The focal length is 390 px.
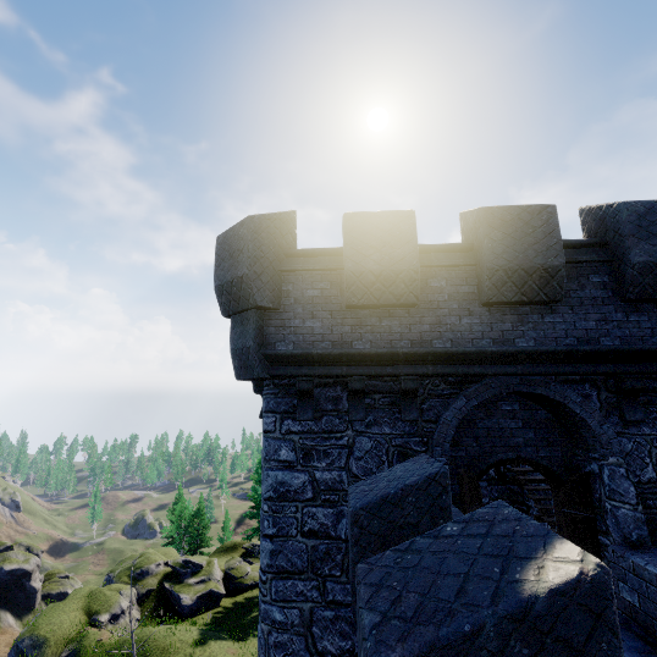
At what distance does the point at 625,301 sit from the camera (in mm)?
7455

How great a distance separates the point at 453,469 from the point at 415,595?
6.50m

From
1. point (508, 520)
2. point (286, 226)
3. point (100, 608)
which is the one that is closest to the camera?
point (508, 520)

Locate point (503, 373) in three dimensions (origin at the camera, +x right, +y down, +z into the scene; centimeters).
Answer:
(320, 80, 746)

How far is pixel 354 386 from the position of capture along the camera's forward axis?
753 centimetres

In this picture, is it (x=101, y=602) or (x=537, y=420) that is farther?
(x=101, y=602)

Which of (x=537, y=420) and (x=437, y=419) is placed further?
(x=537, y=420)

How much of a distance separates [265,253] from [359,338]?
98.0 inches

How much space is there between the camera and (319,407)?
25.6 ft

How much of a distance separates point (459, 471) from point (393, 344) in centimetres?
286

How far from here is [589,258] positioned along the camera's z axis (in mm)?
7644

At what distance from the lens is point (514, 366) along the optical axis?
748 centimetres

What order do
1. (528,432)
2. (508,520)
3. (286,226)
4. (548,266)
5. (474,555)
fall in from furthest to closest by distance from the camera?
1. (528,432)
2. (286,226)
3. (548,266)
4. (508,520)
5. (474,555)

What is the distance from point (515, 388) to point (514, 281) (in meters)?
2.06

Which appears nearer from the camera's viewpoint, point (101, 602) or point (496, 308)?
point (496, 308)

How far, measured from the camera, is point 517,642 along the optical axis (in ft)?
6.69

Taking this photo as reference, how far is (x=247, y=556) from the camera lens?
1520 inches

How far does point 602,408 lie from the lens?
770 centimetres

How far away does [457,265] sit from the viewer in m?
7.71

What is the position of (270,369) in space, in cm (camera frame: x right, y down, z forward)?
(-115, 78, 757)

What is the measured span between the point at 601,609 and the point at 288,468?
20.0 feet

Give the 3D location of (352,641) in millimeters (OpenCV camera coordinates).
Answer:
(387, 5446, 7091)

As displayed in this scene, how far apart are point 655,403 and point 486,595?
7526 mm
